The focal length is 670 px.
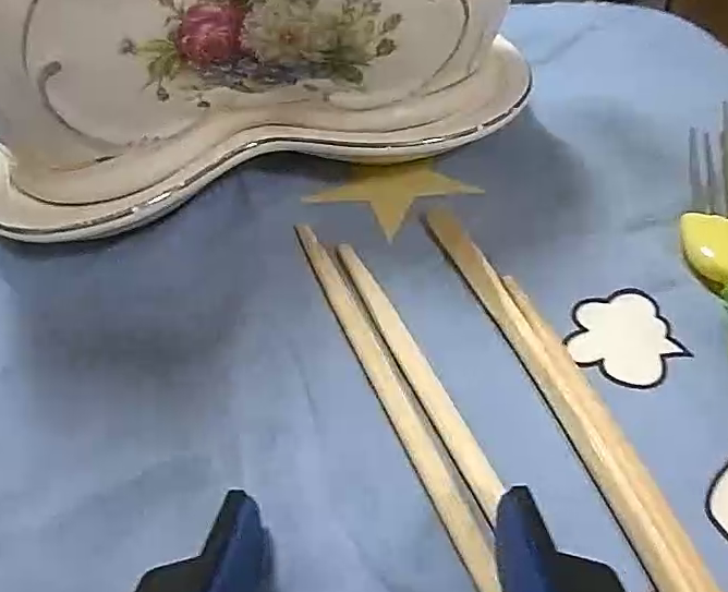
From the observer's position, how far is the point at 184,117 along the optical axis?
0.174 m

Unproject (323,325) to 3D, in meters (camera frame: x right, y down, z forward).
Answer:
(-0.010, 0.007, 0.166)

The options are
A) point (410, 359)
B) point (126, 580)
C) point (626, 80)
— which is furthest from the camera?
point (626, 80)

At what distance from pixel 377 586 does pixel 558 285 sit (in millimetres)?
93

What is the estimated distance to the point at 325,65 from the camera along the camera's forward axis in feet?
0.560

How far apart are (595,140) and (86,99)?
162 mm

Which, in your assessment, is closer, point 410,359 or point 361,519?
point 361,519

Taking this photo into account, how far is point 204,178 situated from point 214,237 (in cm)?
1.8

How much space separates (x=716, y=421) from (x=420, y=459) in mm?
71

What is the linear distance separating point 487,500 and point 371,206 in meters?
0.099

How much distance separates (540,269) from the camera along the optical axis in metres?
0.177

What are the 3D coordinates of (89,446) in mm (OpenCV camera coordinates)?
(-63, 34, 143)

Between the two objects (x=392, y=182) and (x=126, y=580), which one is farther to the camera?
(x=392, y=182)

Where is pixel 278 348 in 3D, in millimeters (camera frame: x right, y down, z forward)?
(-21, 12, 161)

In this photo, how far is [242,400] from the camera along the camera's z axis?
0.496ft

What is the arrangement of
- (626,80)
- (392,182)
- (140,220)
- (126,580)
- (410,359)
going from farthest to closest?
(626,80), (392,182), (140,220), (410,359), (126,580)

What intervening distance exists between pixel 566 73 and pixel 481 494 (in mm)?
184

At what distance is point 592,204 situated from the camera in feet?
0.637

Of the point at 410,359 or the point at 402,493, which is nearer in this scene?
the point at 402,493

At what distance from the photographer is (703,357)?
6.03 inches

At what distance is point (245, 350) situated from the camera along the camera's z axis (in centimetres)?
16.2

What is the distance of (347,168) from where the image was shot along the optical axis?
0.695ft

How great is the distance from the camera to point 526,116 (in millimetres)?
229
